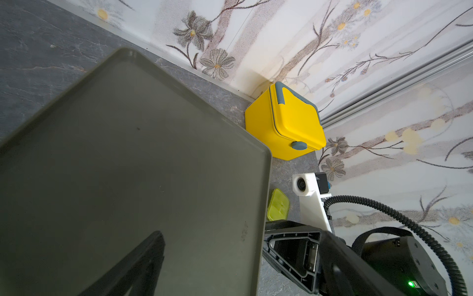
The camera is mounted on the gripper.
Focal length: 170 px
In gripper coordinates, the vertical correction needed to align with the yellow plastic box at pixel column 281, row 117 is 0.04 m down.
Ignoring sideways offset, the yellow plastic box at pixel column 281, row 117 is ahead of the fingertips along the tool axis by 0.34 m.
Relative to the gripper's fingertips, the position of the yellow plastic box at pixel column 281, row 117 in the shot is higher.
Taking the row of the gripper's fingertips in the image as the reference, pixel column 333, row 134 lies above it.
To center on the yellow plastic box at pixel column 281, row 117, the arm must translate right.
